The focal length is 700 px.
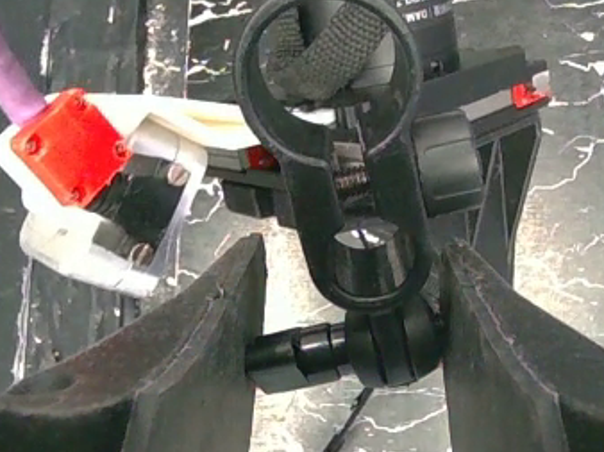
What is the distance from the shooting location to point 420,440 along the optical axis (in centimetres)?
42.4

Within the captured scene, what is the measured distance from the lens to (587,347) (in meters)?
0.09

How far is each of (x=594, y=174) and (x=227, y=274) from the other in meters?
0.34

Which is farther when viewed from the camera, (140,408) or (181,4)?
(181,4)

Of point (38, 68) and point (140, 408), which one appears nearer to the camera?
point (140, 408)

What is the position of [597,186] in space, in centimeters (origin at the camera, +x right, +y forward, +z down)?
(17.8, 40.8, -2.3)

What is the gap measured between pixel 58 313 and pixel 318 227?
38.9 cm

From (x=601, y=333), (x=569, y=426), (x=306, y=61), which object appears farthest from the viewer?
(x=601, y=333)

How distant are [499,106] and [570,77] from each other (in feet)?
0.77

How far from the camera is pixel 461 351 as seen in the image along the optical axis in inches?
4.42

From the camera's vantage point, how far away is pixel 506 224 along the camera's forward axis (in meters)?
0.25

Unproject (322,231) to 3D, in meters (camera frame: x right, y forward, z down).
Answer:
(0.004, 0.126, 0.001)

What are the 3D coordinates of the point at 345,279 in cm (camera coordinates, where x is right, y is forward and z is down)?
(0.8, 12.9, 1.0)

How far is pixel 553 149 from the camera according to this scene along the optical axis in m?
0.41

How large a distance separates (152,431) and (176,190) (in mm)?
102

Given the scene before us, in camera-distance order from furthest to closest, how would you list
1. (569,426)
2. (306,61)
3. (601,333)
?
1. (601,333)
2. (306,61)
3. (569,426)

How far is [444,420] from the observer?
0.42m

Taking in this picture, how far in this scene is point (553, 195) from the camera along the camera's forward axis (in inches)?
16.29

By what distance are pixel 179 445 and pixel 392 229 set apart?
2.40 inches

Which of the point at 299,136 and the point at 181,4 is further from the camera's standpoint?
the point at 181,4

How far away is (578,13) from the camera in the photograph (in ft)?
1.36

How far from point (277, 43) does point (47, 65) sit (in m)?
0.35

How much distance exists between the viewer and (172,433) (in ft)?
0.25
